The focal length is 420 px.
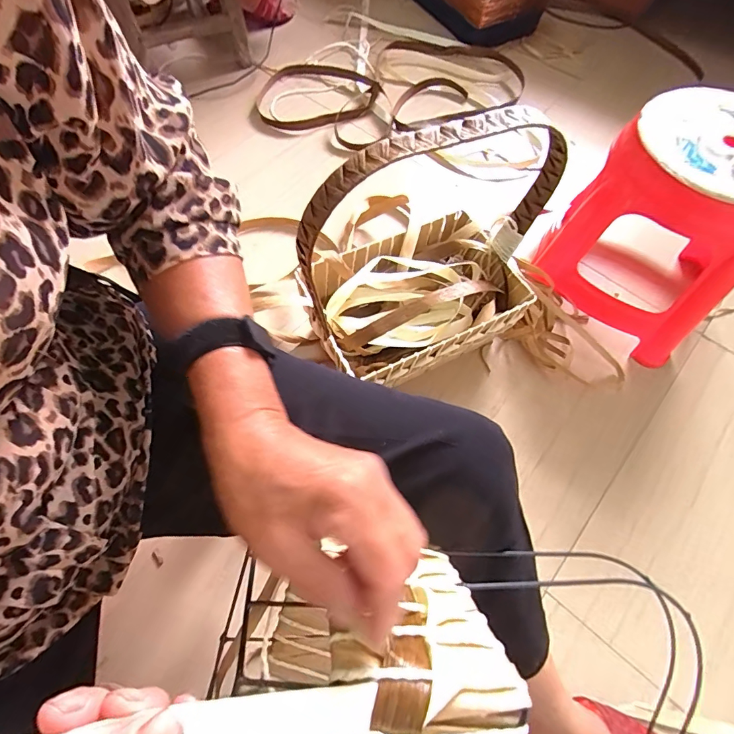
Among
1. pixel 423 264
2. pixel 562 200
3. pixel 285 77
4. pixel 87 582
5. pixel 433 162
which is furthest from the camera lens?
pixel 562 200

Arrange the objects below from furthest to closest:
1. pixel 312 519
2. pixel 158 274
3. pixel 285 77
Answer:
pixel 285 77 → pixel 158 274 → pixel 312 519

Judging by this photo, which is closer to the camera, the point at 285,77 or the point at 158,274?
the point at 158,274

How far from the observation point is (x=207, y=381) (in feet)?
0.777

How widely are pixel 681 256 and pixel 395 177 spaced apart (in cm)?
67.4

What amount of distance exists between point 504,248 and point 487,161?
452 millimetres

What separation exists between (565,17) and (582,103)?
1.483 feet

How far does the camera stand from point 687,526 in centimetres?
69.3

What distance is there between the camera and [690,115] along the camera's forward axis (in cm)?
62.2

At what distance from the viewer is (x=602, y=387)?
78.5 cm

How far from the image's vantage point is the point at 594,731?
0.483 meters

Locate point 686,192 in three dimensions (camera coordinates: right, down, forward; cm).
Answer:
(44.4, -24.3, 58.5)

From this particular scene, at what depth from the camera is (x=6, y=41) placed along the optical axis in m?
0.148

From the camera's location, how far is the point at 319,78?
1159 millimetres

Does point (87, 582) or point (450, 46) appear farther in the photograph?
point (450, 46)

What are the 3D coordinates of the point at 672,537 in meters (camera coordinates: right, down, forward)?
(0.497, 0.277, 0.685)

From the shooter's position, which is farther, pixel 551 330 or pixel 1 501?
pixel 551 330

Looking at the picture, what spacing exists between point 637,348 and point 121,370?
84.4 cm

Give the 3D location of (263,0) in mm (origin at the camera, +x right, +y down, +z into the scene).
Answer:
(-305, -1080, 1238)

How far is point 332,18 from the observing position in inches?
51.84

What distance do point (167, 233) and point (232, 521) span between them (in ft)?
0.579

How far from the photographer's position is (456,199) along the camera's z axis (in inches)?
41.43

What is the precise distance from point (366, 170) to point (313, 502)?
353 mm
